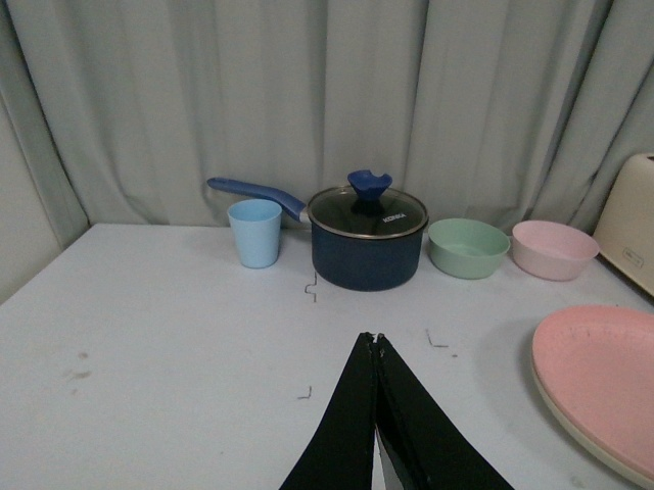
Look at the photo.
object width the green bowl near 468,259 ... 11.4 cm
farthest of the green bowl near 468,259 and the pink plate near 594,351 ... the green bowl
